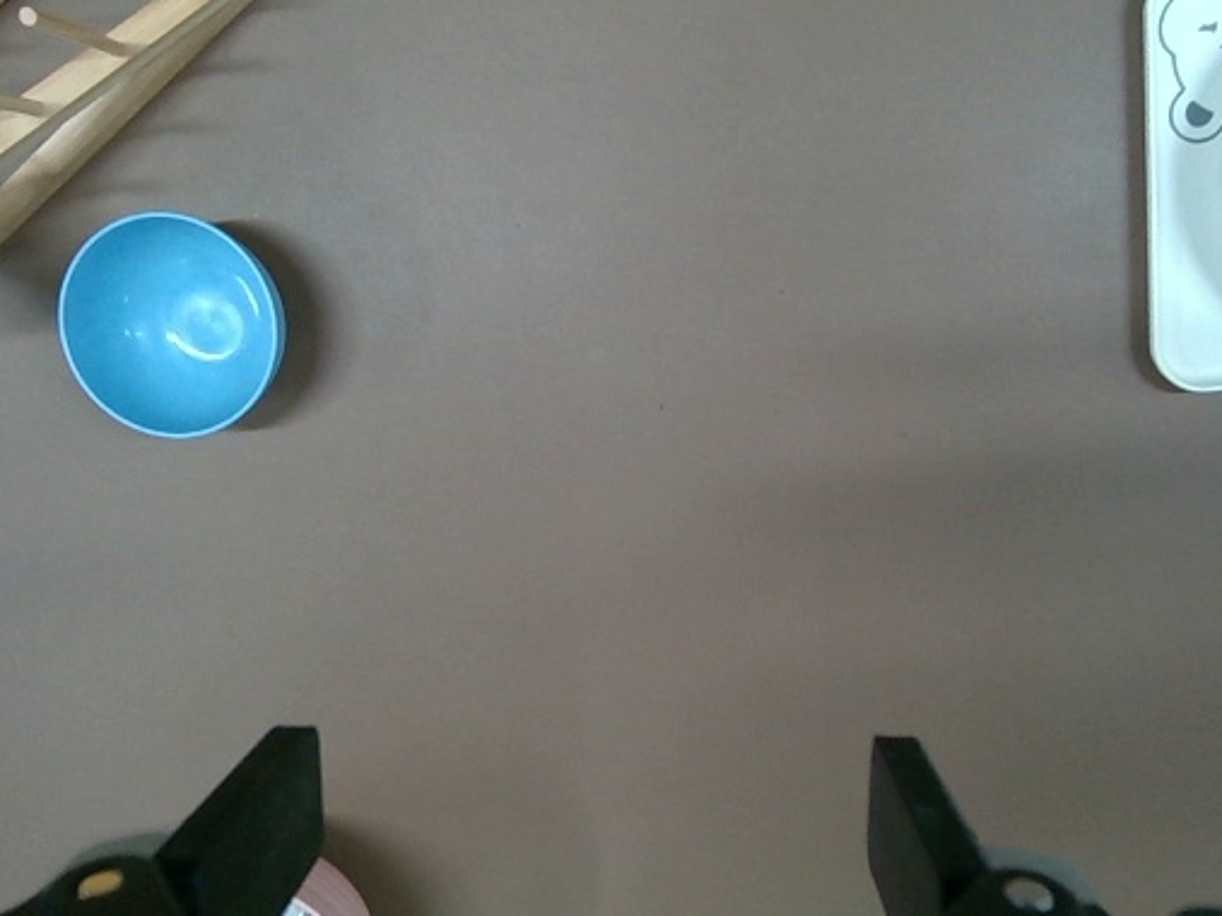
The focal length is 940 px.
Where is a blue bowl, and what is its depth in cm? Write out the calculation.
Position in the image: (169, 304)
Endpoints: (87, 242), (250, 406)
Size in the image = √((250 - 87)² + (406 - 242)²) = 231 px
True size ≈ 13.3 cm
Distance = focal length · true size / size in the image = 940 · 13.3 / 231 = 54.1 cm
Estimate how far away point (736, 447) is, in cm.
61.1
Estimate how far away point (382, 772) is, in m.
0.653
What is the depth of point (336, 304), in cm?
60.3
